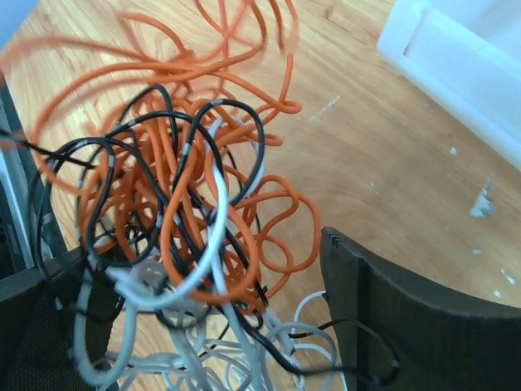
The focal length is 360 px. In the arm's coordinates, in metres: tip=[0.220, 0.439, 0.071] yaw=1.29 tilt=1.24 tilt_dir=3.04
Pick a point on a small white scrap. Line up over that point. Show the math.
Small white scrap: at (483, 208)
Where the gripper would land: (277, 255)
Offset right in the image ~ 0.099 m
Offset up in the image ~ 0.014 m
Image right, in the arm's axes = (cos(yaw), sin(yaw)) = (cos(1.29), sin(1.29)) = (0.277, 0.961)
Image up, in the arm's axes = (-sin(yaw), cos(yaw)) = (-0.961, 0.277)
Move = offset right * image right + offset up * image up = 0.099 * (0.277, 0.961) + 0.014 * (-0.961, 0.277) = (0.014, 0.099) m
Goal = tip + move = (0.220, 0.439) + (0.014, 0.099) = (0.234, 0.538) m
Length of the move = sqrt(0.014**2 + 0.099**2) = 0.100 m
Lined up to begin with (within 0.02 m)? 0.100 >= 0.02, so no
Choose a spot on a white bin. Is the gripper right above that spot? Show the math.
White bin: at (492, 50)
Where the gripper would land: (277, 255)
Offset right in the image ~ 0.107 m
Offset up in the image ~ 0.062 m
Image right, in the arm's axes = (cos(yaw), sin(yaw)) = (cos(1.29), sin(1.29)) = (0.277, 0.961)
Image up, in the arm's axes = (-sin(yaw), cos(yaw)) = (-0.961, 0.277)
Move = offset right * image right + offset up * image up = 0.107 * (0.277, 0.961) + 0.062 * (-0.961, 0.277) = (-0.030, 0.120) m
Goal = tip + move = (0.220, 0.439) + (-0.030, 0.120) = (0.190, 0.559) m
Length of the move = sqrt((-0.030)**2 + 0.120**2) = 0.124 m
Lined up (within 0.02 m)? 0.124 >= 0.02, so no
